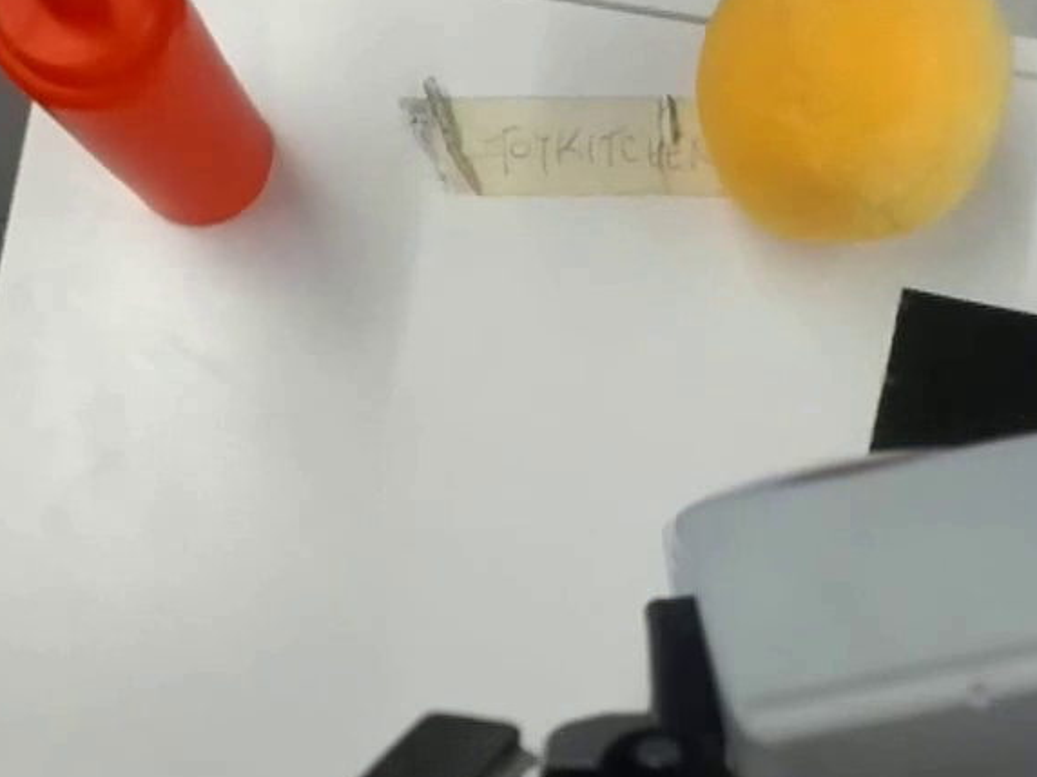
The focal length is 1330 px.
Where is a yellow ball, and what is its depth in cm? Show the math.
Pixel: (852, 69)
Edges: (697, 80), (1010, 80)
Span in the image = 1010 - 697 = 313 px
Physical span ≈ 6.3 cm
Depth = focal length × physical span / span in the image = 1330 × 6.3 / 313 = 26.8 cm
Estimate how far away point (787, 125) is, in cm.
26.3
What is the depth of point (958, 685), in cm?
12.9
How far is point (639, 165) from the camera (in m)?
0.31
